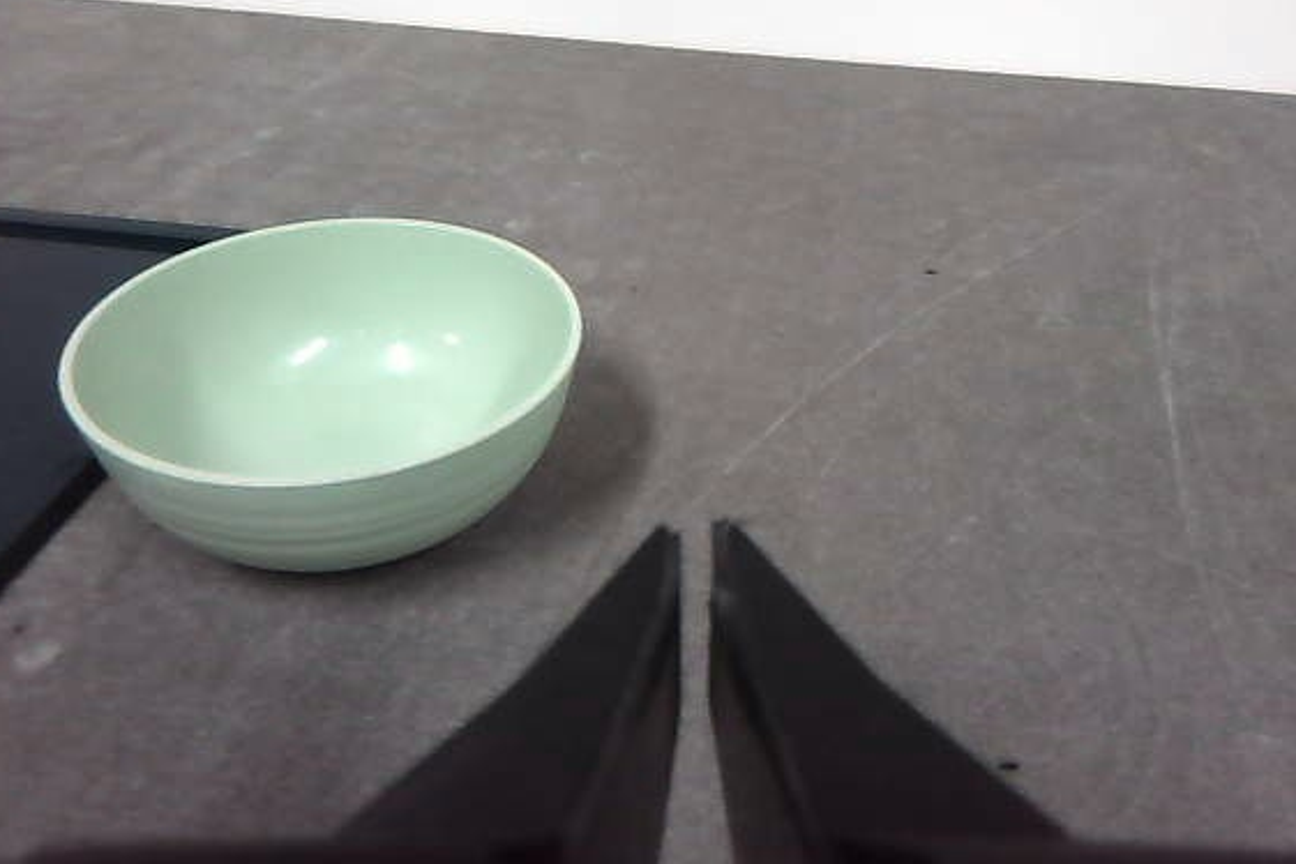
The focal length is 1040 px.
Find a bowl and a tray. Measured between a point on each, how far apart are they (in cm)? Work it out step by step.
Bowl: at (328, 392), depth ≈ 35.6 cm
Tray: at (19, 275), depth ≈ 41.0 cm
Offset across the image ≈ 14.6 cm
Depth offset = 41.0 - 35.6 = 5.4 cm
Straight-line distance = √(offset across the image² + depth offset²) = √(14.6² + 5.4²) = 15.6 cm
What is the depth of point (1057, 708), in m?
0.264
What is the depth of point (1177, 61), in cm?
70.0
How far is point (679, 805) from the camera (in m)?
0.235
